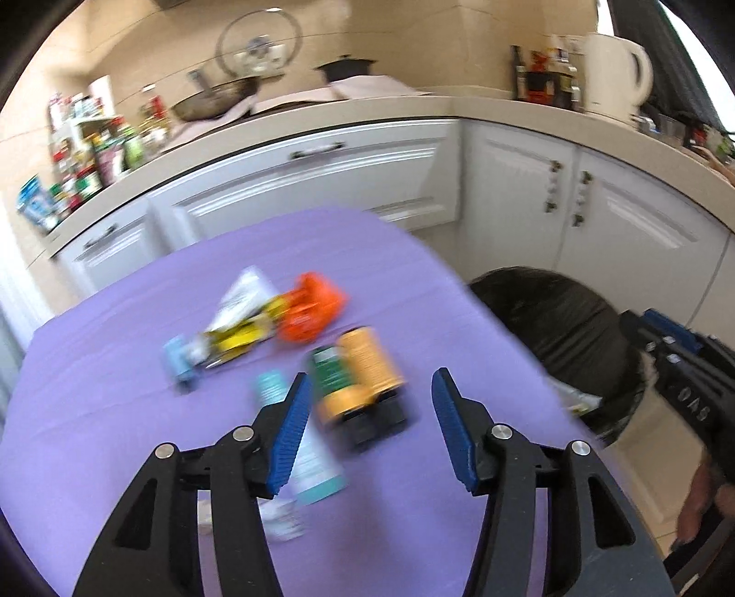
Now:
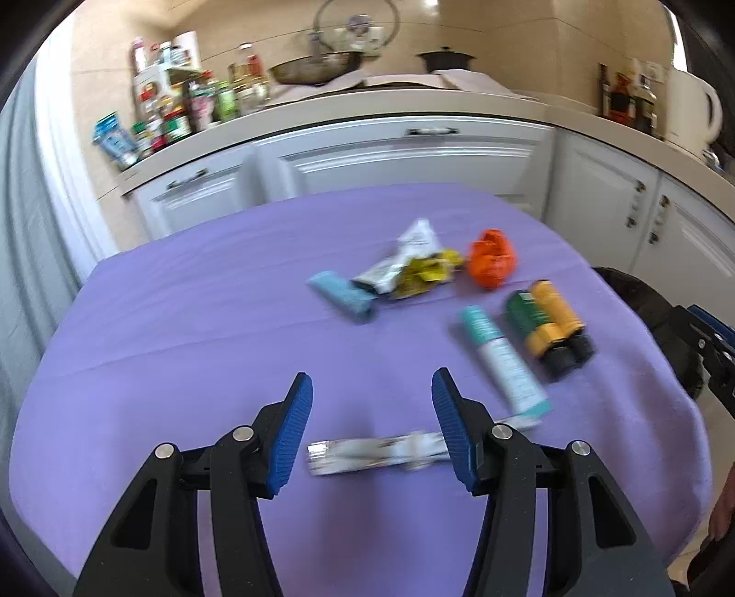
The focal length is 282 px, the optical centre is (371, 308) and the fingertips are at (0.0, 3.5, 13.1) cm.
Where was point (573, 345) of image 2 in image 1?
[377, 413]
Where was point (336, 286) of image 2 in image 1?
[174, 355]
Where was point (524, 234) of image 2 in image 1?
[378, 259]
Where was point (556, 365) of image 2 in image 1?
[354, 437]
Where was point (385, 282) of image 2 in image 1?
[201, 350]
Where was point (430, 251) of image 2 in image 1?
[250, 308]
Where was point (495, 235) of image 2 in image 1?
[310, 279]
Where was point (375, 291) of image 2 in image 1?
[193, 362]
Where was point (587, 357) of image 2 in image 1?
[404, 424]
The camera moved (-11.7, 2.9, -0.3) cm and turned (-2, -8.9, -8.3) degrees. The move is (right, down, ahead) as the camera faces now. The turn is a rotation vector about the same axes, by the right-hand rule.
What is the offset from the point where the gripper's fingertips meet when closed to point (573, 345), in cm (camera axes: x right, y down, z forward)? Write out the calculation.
Match in image 1: (377, 413)
Lens distortion: too large to triangulate
Depth by eye ≈ 15.1 cm
Right of the camera ≈ 13.5 cm
Down from the camera ≈ 2.5 cm
Offset = (right, down, depth) - fingertips = (13.5, 2.5, 15.1) - (0.0, 3.5, 13.1) = (13.5, -1.0, 2.0) cm
Is that point where the fingertips would close? no
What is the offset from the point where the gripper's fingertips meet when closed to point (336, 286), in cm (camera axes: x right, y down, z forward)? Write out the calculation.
Match in image 1: (174, 355)
Lens distortion: too large to triangulate
Depth by eye ≈ 23.1 cm
Right of the camera = (x - centre x) * depth / focal length = (336 - 371) * 23.1 / 282 = -2.9 cm
Down from the camera = (y - centre y) * depth / focal length = (286 - 308) * 23.1 / 282 = -1.8 cm
Offset = (right, down, depth) - fingertips = (-2.9, -1.8, 23.1) - (0.0, 3.5, 13.1) = (-2.9, -5.3, 10.0) cm
Is that point where the fingertips would close? no
